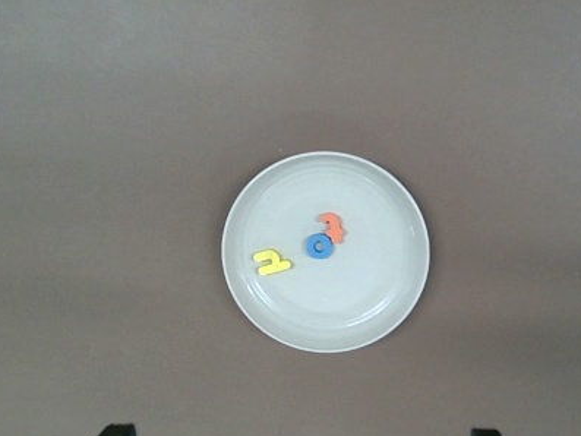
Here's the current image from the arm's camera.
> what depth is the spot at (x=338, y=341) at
Around 22.2 inches.
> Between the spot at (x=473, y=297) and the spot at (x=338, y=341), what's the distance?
They're about 5.6 inches apart.
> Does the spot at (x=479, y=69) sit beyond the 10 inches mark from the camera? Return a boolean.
true
